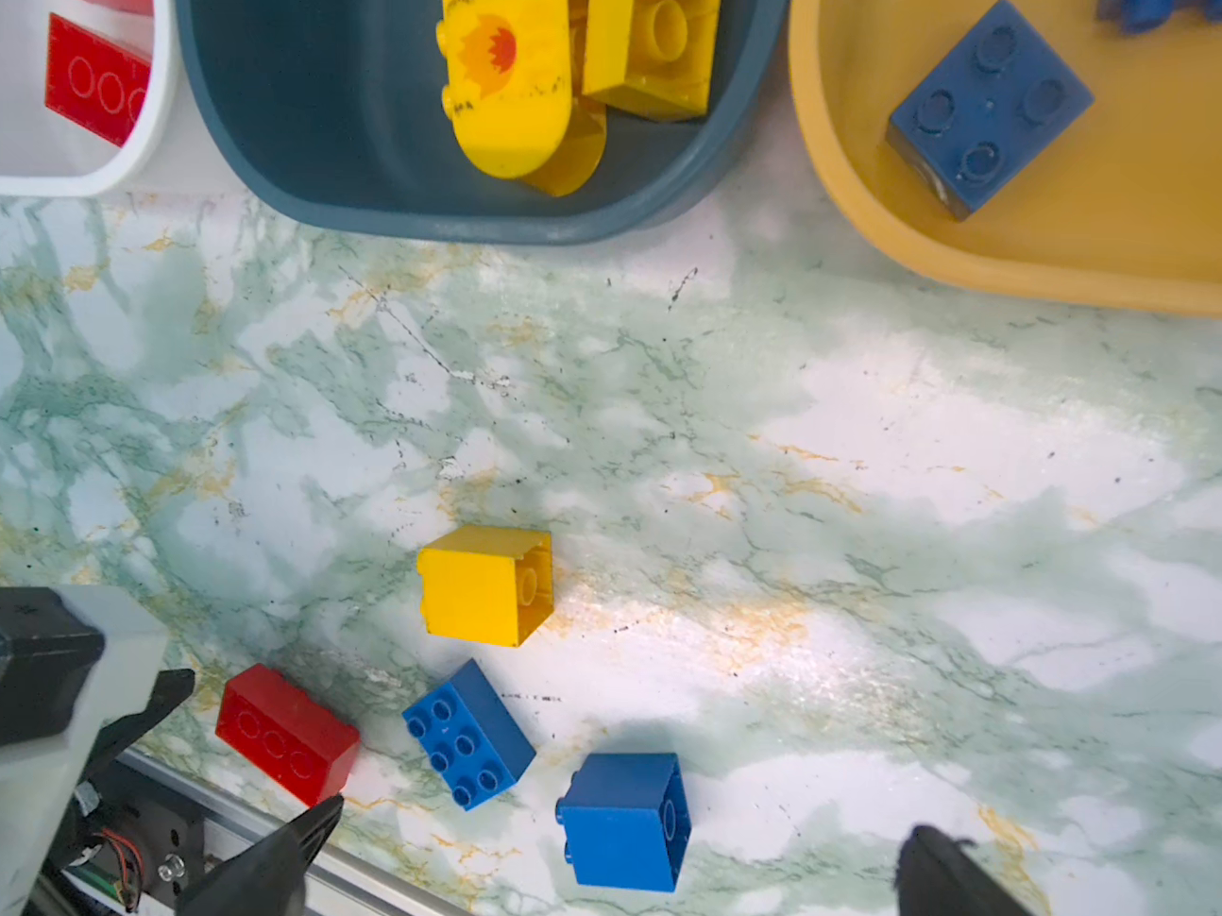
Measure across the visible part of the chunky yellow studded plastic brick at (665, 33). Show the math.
True span ≈ 3.6 cm
Opposite edges: (588, 27), (715, 38)
Apparent span = √((715 − 588)² + (38 − 27)²) = 127 px
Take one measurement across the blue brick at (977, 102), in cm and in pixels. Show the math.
True span ≈ 3.1 cm
Opposite edges: (941, 63), (1030, 161)
Apparent span = √((1030 − 941)² + (161 − 63)²) = 132 px
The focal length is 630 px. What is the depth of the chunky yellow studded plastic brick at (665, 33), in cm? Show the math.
Distance from the camera = focal length × true span ÷ apparent span = 630 × 3.6 ÷ 127 = 17.9 cm
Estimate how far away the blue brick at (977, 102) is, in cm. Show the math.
Distance from the camera = focal length × true span ÷ apparent span = 630 × 3.1 ÷ 132 = 14.8 cm
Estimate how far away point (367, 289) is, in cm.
25.1
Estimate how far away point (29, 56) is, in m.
0.271
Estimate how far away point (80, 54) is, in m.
0.241
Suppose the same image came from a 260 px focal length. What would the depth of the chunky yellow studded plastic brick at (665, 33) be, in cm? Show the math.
Distance from the camera = focal length × true span ÷ apparent span = 260 × 3.6 ÷ 127 = 7.4 cm
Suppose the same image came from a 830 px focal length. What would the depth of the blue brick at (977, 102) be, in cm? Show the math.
Distance from the camera = focal length × true span ÷ apparent span = 830 × 3.1 ÷ 132 = 19.5 cm
